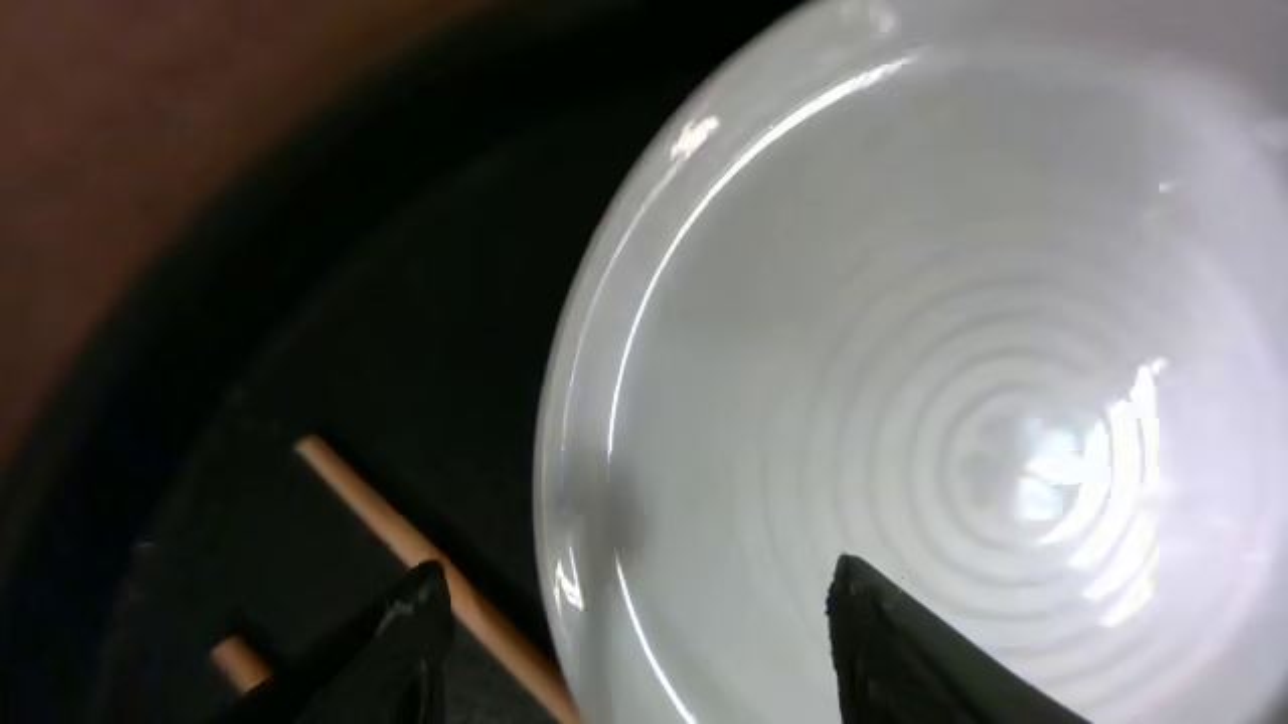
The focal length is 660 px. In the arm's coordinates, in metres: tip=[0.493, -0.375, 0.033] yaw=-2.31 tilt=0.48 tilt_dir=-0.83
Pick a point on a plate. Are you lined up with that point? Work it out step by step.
Plate: at (922, 340)
Where the gripper would land: (632, 545)
Gap right in the image ≈ 0.056 m
Gap up in the image ≈ 0.039 m
Image right, in the arm's axes = (cos(yaw), sin(yaw)) = (cos(-2.31), sin(-2.31)) = (-0.674, -0.739)
Image up, in the arm's axes = (-sin(yaw), cos(yaw)) = (0.739, -0.674)
Move = gap right × image right + gap up × image up = 0.056 × (-0.674, -0.739) + 0.039 × (0.739, -0.674) = (-0.009, -0.068) m
Goal = tip + move = (0.493, -0.375) + (-0.009, -0.068) = (0.484, -0.443) m
Length of the move = √((-0.009)² + (-0.068)²) = 0.069 m
Lined up (within 0.02 m)? 0.069 ≥ 0.02, so no
